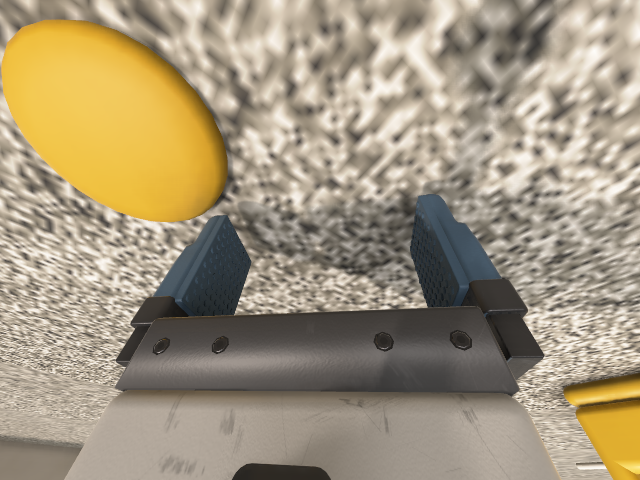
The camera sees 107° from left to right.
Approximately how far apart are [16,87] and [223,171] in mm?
78

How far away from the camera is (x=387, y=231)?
0.150 metres

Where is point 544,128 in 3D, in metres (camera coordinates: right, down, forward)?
(0.098, -0.049, 0.105)

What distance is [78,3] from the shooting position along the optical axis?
0.084 metres

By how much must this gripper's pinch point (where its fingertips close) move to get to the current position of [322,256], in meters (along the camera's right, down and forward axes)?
(0.000, 0.015, 0.037)

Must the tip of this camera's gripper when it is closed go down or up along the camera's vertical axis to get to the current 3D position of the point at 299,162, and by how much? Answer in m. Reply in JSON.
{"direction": "up", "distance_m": 0.035}

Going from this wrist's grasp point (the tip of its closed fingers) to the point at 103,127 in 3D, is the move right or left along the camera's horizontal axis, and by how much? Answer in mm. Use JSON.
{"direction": "left", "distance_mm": 91}

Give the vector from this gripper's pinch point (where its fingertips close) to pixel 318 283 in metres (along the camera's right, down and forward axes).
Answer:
(-0.003, 0.038, 0.059)

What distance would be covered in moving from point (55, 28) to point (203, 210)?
0.080 meters

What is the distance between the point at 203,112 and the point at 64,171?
0.257 ft

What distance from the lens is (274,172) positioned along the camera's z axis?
125 mm

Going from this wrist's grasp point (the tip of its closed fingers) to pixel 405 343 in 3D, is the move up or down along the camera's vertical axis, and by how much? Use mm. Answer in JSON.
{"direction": "down", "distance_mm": 29}

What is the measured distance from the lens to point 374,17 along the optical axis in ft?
0.272

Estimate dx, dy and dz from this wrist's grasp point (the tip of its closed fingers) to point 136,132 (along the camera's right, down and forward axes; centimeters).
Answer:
(-7.8, -4.1, -3.2)

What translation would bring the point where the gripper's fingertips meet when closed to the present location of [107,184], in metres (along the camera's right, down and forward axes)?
(-0.106, -0.024, -0.013)

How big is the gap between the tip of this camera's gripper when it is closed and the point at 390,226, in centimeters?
4.5

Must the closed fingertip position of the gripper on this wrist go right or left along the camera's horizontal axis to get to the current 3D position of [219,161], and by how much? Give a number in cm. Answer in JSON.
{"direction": "left", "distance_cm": 5.0}

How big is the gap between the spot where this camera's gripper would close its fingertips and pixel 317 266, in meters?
0.051

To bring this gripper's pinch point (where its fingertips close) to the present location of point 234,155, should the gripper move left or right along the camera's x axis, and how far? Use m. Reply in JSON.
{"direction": "left", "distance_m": 0.044}

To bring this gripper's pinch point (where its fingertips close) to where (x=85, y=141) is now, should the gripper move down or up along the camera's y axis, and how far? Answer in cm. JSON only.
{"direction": "up", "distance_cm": 3.9}
